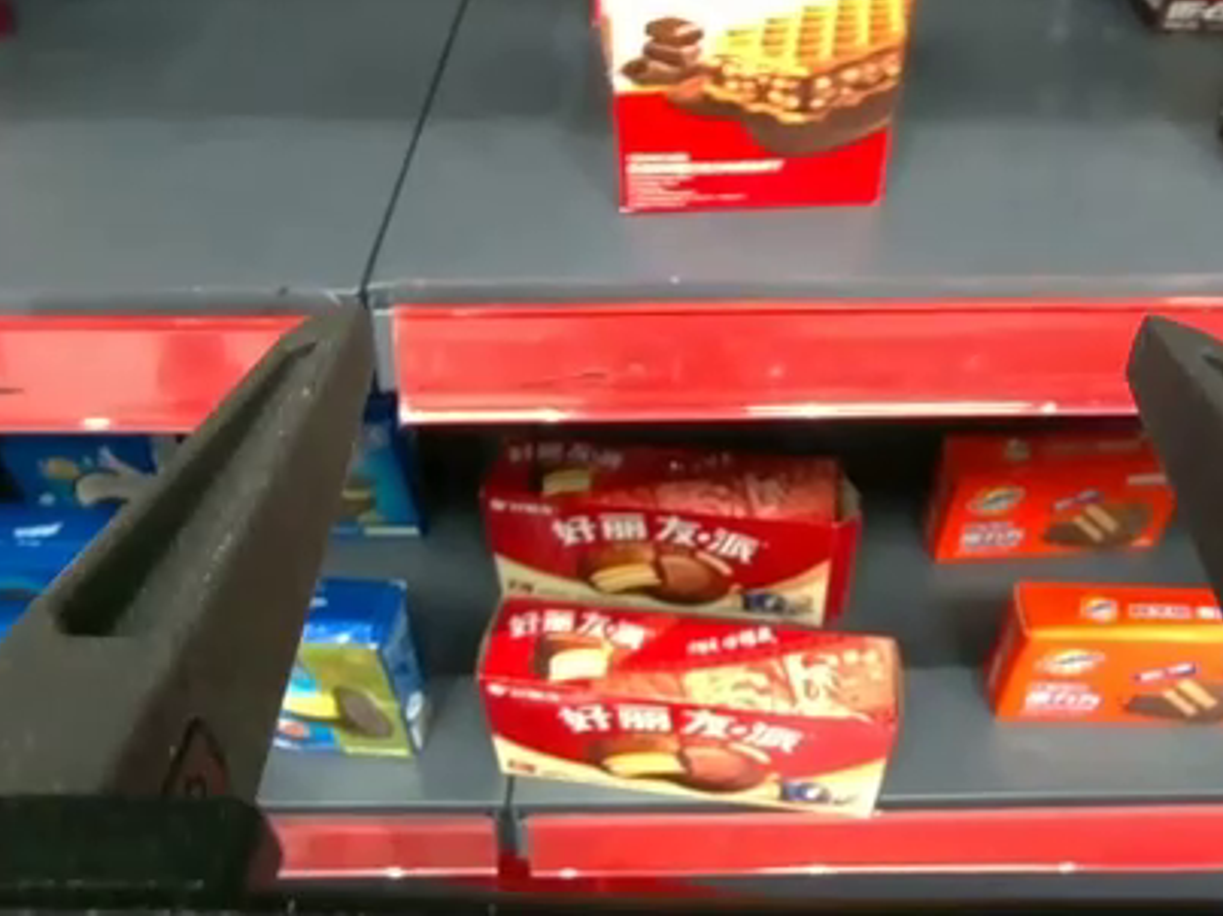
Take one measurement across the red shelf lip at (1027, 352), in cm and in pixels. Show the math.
Physical size: about 3.8 cm
Edges: (1027, 301), (1028, 413)
Size in pixels = sqrt((1028 - 1027)^2 + (413 - 301)^2) = 112 px
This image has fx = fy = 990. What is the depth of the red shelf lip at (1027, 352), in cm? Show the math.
Distance = focal length * physical size / size in pixels = 990 * 3.8 / 112 = 33.6 cm
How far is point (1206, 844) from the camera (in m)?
0.601
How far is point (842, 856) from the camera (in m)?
0.597
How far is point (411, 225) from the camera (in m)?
0.348
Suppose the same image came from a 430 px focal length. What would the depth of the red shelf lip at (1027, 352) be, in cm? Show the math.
Distance = focal length * physical size / size in pixels = 430 * 3.8 / 112 = 14.6 cm
